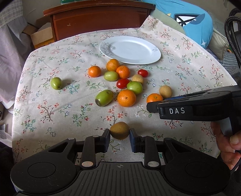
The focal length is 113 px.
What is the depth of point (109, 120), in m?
0.198
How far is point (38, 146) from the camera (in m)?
0.151
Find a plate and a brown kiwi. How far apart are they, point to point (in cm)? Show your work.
Plate: pixel (150, 59), depth ≈ 31.2 cm
Brown kiwi: pixel (119, 130), depth ≈ 14.2 cm
Gap across the image ≈ 19.1 cm
Depth gap = 31.2 − 14.2 = 17.0 cm
Distance = √(gap across the image² + depth gap²) = √(19.1² + 17.0²) = 25.6 cm
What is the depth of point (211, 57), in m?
0.271
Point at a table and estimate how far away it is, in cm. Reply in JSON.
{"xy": [37, 120], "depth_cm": 18.1}
